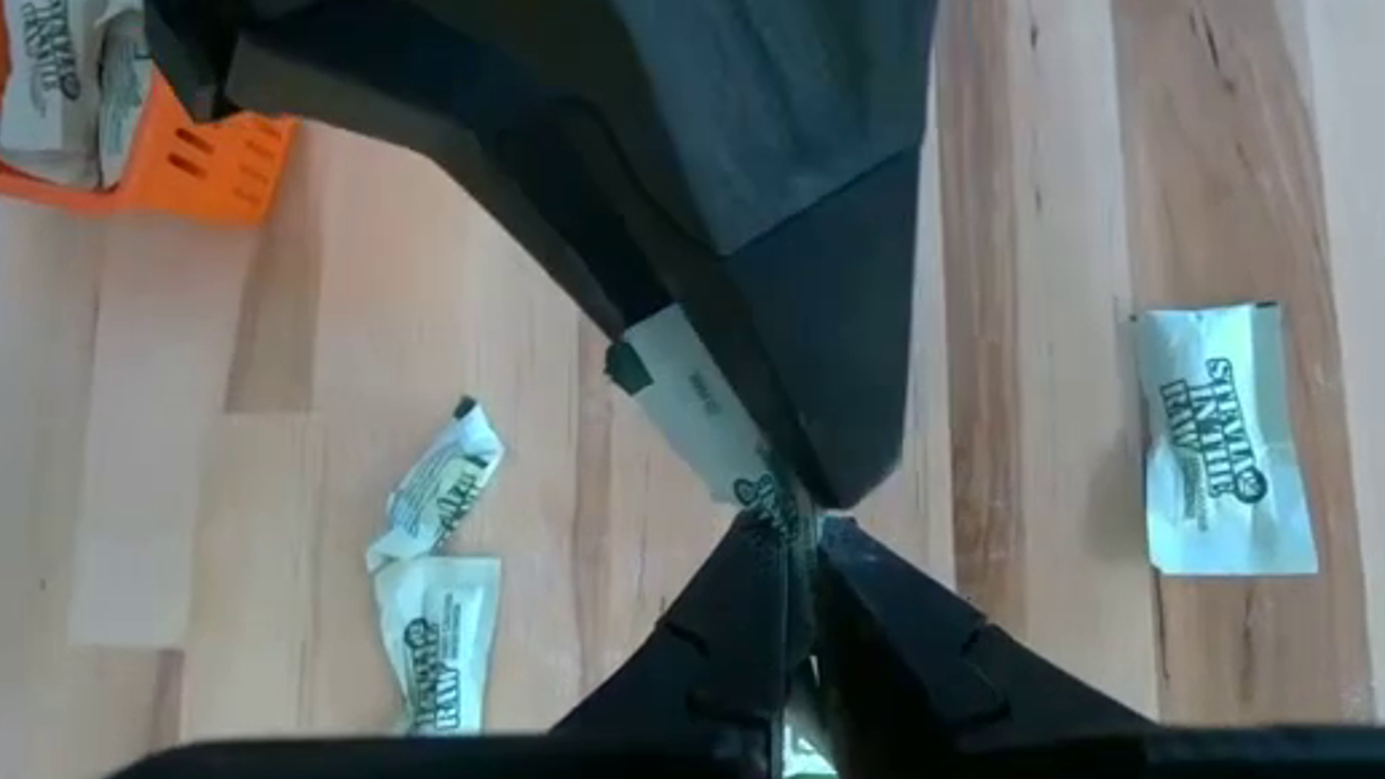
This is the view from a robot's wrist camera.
Picture the camera frozen in place: which way must the pale green-and-white packet @ (1225, 485) move to reach the horizontal centre of the image? left
Hey, quick question: would the pale green-and-white packet @ (1225, 485) be too wide for the gripper if the fingers open to 1.9 centimeters? (Y/N) Y
